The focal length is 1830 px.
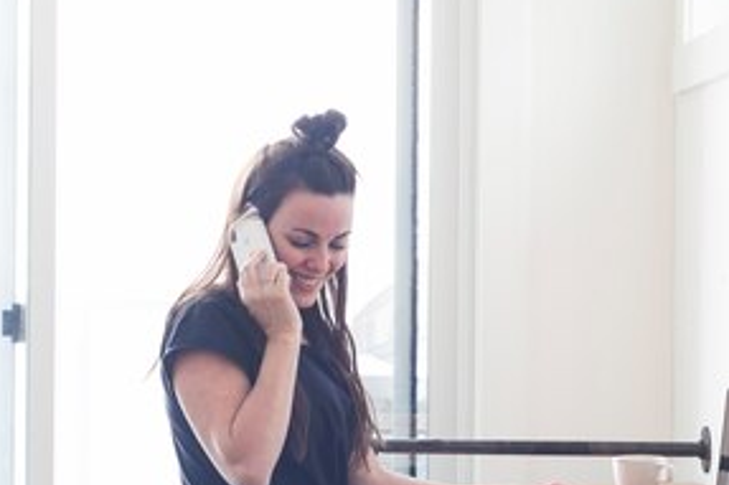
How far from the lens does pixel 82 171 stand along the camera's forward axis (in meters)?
3.70

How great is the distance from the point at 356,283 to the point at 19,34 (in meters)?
0.85

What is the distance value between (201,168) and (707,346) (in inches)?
43.6

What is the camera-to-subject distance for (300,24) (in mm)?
3738

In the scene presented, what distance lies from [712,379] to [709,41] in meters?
0.58

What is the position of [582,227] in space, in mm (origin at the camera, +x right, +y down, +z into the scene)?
(421, -29, 3554)

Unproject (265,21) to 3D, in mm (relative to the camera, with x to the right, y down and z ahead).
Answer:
(-202, -451, 3735)

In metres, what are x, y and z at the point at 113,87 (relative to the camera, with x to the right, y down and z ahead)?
(-0.51, -0.31, 3.70)

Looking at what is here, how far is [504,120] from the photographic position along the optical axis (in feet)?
11.7

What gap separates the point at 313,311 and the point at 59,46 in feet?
4.29

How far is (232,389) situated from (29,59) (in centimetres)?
153

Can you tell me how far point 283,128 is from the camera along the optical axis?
3757 mm

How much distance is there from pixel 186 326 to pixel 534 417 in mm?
1327

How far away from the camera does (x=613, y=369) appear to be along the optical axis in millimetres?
3539

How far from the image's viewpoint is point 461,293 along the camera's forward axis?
362 centimetres

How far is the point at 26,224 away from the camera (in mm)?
3644

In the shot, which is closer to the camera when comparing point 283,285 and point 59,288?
point 283,285

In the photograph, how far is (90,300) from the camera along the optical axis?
3689 mm

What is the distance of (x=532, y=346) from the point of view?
11.6 ft

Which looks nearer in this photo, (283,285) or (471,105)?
(283,285)
